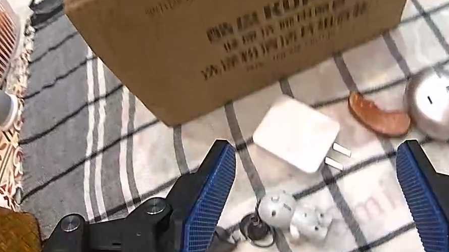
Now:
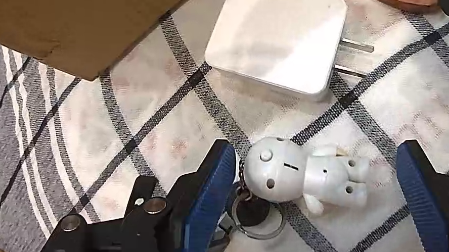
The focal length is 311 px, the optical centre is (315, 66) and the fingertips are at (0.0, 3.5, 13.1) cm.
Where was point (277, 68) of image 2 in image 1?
[291, 152]
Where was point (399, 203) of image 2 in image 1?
[348, 248]
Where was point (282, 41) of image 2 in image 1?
[298, 137]
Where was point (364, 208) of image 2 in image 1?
[324, 244]
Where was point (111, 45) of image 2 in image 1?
[190, 112]
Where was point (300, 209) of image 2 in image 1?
[285, 236]
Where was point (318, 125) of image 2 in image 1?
[308, 191]
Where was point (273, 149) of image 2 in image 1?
[280, 195]
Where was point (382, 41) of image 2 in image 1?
[359, 150]
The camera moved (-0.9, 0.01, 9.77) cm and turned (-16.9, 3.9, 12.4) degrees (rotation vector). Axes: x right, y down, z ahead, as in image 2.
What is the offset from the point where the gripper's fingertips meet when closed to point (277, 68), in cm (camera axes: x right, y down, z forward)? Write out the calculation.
Same point in image 1: (291, 152)
Lens distortion: small
With the camera's turn undone = (291, 152) rotated by (16.9, -3.9, -12.4) degrees = (280, 64)
Parallax in y = 64 − 68 = -4 px, too small to triangulate
Estimated depth ≈ 12.4 cm
Right of the camera = (x − centre x) × depth / focal length = (277 − 315) × 12.4 / 311 = -1.5 cm
Down from the camera = (y − centre y) × depth / focal length = (68 − 66) × 12.4 / 311 = 0.1 cm
Offset = (right, down, depth) − fingertips = (-1.5, 0.1, 12.4) − (0.0, 3.5, 13.1) = (-1.5, -3.4, -0.7) cm
If I closed now, would that point be between the fingertips? no
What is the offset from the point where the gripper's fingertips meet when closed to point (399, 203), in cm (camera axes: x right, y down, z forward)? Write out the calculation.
Same point in image 1: (348, 248)
Lens distortion: too large to triangulate
Estimated depth ≈ 13.0 cm
Right of the camera ≈ 3.9 cm
Down from the camera ≈ 6.3 cm
Offset = (right, down, depth) − fingertips = (3.9, 6.3, 13.0) − (0.0, 3.5, 13.1) = (3.9, 2.8, -0.1) cm
If I closed now, would that point be between the fingertips? no
